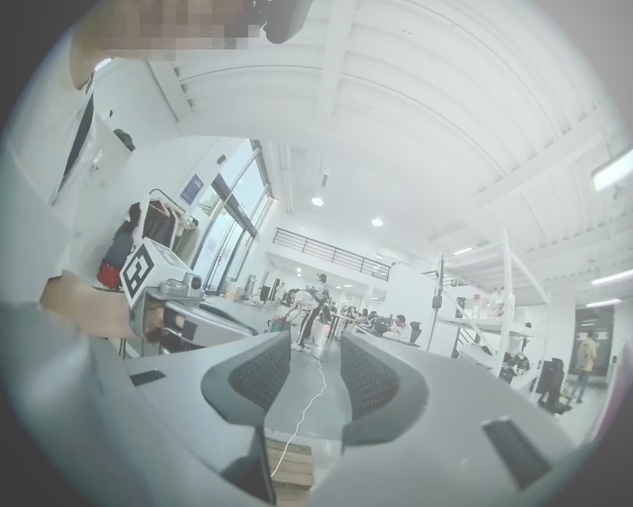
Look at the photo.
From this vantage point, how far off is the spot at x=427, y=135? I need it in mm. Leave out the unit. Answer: 1037
